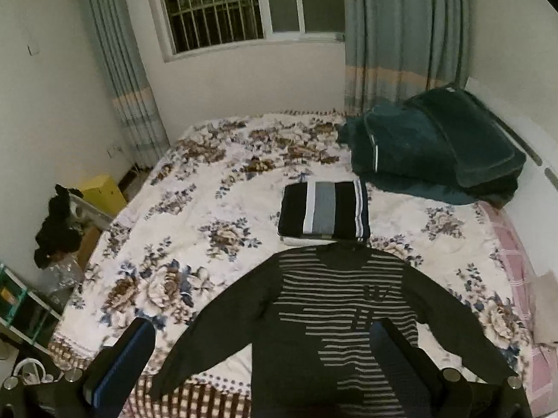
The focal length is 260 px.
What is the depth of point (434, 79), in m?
1.25
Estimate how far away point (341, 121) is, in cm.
143.2
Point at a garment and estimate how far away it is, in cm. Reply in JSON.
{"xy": [314, 209], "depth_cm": 88.3}
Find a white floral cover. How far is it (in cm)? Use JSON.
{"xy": [200, 222], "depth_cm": 102.8}
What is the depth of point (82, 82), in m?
1.44
